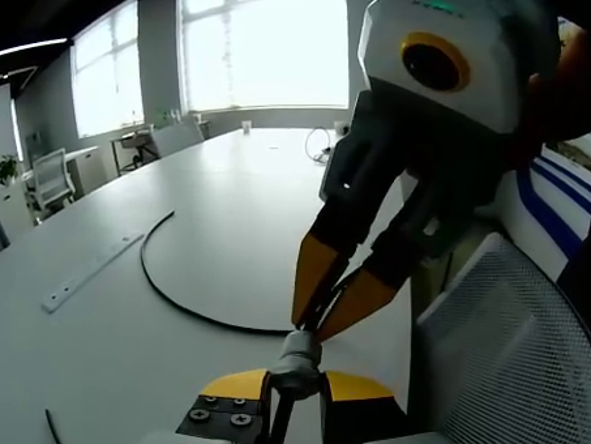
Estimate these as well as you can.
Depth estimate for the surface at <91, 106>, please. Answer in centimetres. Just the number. 312.0
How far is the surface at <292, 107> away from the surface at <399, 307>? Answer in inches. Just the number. 93.3
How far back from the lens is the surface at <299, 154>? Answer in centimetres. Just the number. 118.9
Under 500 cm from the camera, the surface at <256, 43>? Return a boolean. True
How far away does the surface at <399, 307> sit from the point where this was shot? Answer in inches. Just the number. 14.1
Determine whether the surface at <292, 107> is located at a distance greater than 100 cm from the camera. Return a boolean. True
